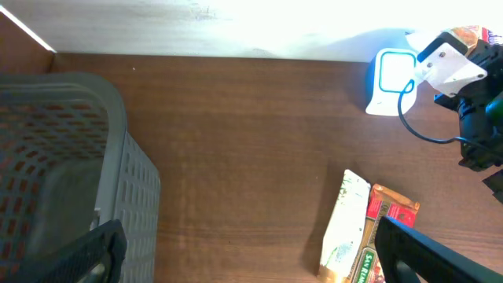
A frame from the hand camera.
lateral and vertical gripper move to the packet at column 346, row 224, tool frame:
right 0.18 m, down 0.27 m
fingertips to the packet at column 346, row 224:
0.44 m
